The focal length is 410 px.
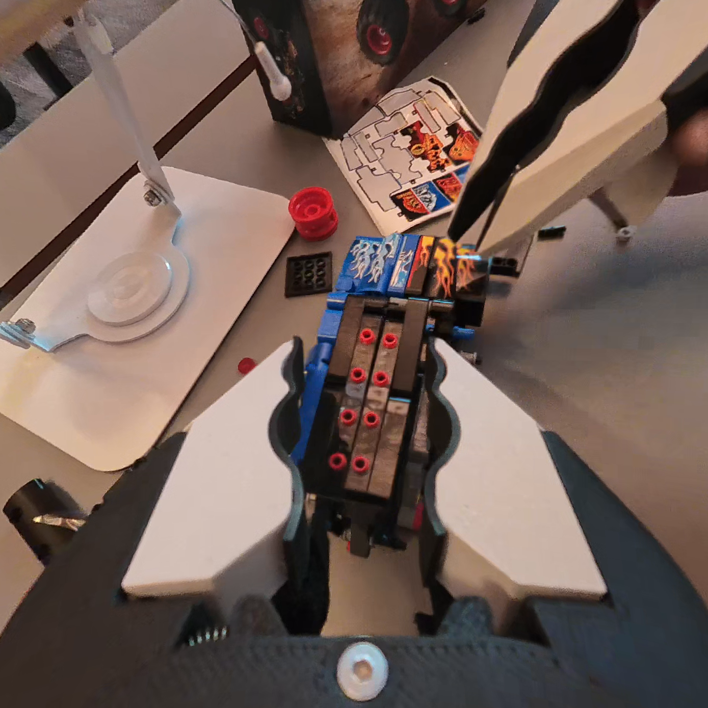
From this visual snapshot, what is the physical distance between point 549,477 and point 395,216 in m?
0.248

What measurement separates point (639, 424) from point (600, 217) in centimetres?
13.9

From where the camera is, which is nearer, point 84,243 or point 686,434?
point 686,434

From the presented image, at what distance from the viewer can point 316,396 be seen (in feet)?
0.475

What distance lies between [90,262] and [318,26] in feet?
0.764

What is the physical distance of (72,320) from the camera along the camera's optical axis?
300 mm

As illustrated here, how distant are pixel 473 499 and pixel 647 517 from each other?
17.1cm

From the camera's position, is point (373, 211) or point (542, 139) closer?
point (542, 139)

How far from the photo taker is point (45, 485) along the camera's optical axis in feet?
0.814

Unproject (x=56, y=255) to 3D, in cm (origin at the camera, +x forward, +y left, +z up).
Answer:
(35.1, 24.2, 7.7)

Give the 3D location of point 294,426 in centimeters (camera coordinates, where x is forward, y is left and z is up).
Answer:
(10.6, 1.5, -2.0)

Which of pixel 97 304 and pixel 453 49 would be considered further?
pixel 453 49

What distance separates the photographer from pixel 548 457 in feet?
0.271

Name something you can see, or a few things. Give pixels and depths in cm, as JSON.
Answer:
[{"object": "sticker sheet", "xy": [405, 151], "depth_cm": 32.9}, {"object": "red wheel hub", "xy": [312, 214], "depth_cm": 29.8}, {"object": "partly built truck", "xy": [369, 400], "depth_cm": 14.1}, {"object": "black square plate", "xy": [308, 273], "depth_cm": 29.0}]

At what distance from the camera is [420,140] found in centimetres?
33.1

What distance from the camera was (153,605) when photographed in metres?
0.058

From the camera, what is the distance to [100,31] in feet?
0.683

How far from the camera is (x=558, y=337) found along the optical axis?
236 millimetres
